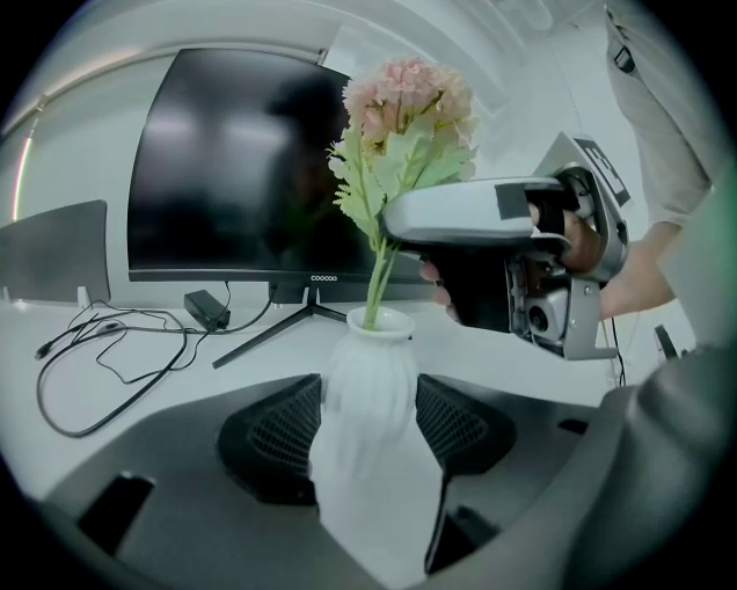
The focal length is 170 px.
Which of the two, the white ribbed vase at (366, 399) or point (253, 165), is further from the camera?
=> Point (253, 165).
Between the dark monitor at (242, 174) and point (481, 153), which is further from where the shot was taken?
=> Point (481, 153).
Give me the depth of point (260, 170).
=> 17.7 centimeters.
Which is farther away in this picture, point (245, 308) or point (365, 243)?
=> Point (245, 308).
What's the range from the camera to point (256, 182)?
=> 18.1 centimeters.
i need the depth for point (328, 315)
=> 34.8 centimeters.
